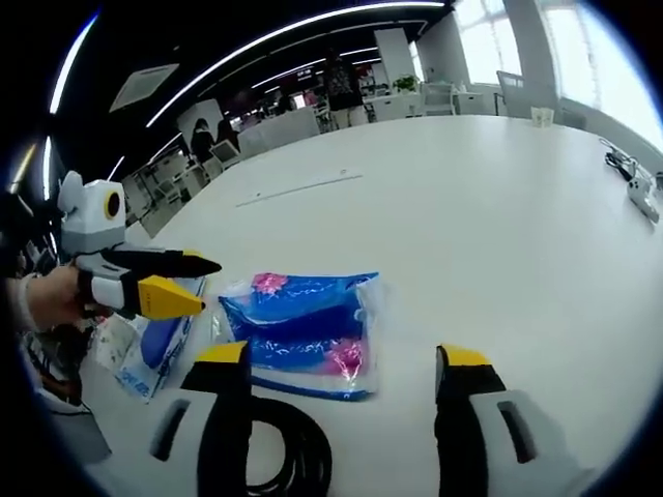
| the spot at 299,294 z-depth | 19.0 cm |
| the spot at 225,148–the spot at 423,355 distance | 316.0 cm |
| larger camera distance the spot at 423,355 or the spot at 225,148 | The spot at 225,148 |
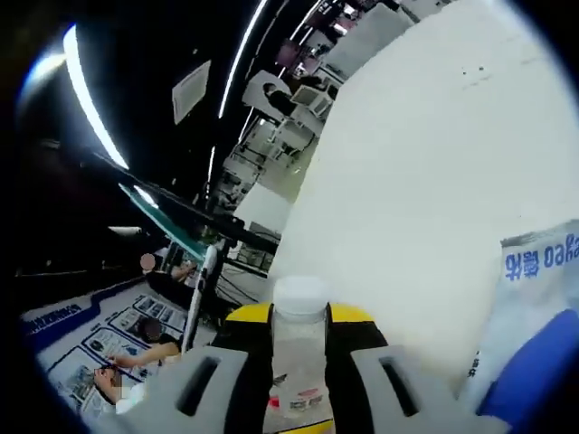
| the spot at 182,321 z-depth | 282.8 cm |
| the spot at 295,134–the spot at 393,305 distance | 410.2 cm |
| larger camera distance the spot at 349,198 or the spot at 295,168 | The spot at 295,168 |
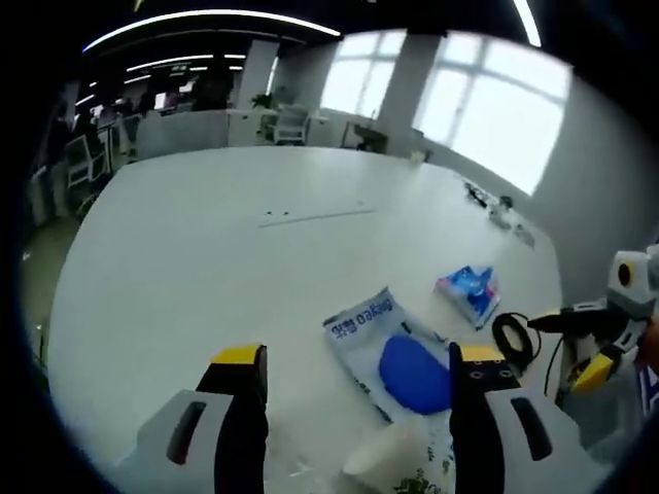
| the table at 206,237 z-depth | 28.8 cm |
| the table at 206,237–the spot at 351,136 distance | 311.8 cm |
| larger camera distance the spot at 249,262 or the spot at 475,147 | The spot at 475,147 |
